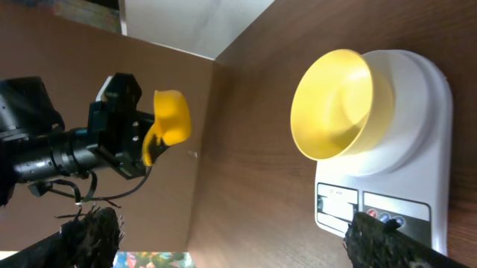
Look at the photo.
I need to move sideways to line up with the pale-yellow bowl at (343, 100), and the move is 12.9 cm to the right.
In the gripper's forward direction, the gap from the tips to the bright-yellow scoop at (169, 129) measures 17.9 cm.
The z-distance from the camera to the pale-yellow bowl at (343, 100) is 29.2 cm.
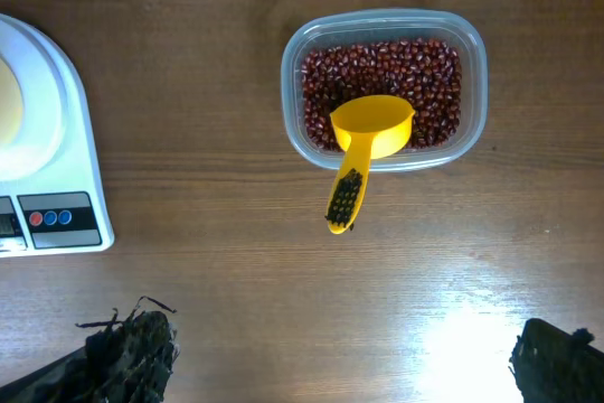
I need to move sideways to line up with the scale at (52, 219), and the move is 29.0 cm to the left.
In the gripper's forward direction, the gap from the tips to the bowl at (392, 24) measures 23.8 cm.
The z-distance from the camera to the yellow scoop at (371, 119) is 28.2 cm.
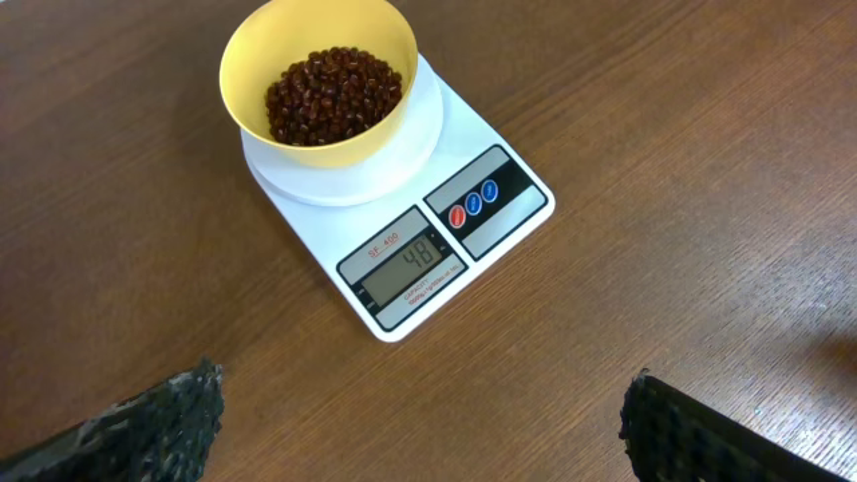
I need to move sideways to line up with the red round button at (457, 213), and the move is 1.9 cm to the right.
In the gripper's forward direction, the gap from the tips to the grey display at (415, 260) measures 18.0 cm.
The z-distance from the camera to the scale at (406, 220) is 29.0 cm.
